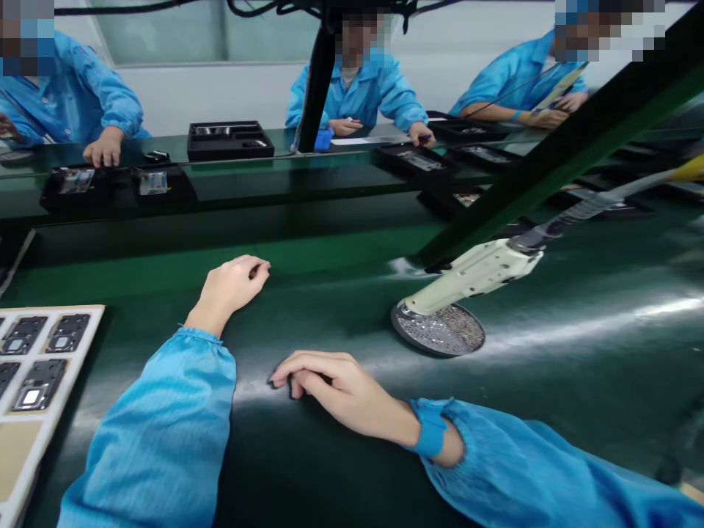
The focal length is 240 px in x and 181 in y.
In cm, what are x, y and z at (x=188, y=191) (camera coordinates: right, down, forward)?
(-40.9, -26.0, 52.4)

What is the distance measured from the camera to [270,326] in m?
0.335

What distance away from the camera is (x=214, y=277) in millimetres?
314

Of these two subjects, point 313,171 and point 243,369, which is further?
point 313,171

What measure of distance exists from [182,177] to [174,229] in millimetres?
274

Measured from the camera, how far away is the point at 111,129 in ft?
1.689

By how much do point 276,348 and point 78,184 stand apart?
762 millimetres

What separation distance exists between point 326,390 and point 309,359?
3.9 cm

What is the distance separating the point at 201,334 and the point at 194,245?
27.7cm

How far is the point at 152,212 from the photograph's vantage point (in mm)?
448

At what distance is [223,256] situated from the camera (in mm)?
407

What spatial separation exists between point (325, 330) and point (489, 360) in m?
0.221

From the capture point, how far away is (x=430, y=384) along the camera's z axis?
1.177ft

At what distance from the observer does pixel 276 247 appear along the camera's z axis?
48.0 cm

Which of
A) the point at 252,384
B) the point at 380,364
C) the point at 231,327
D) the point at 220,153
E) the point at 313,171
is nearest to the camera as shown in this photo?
the point at 252,384

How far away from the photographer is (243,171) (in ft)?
2.552

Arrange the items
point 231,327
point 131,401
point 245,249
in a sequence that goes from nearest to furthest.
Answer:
point 131,401
point 231,327
point 245,249

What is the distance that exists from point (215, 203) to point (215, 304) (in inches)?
16.65

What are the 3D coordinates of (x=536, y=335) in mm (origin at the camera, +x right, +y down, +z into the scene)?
(248, 141, 487)

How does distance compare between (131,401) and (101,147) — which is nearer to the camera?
(131,401)

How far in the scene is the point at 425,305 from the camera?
0.336 meters

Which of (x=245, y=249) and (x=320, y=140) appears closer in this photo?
(x=245, y=249)

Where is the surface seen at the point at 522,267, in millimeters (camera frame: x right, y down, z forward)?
(122, 4, 256)
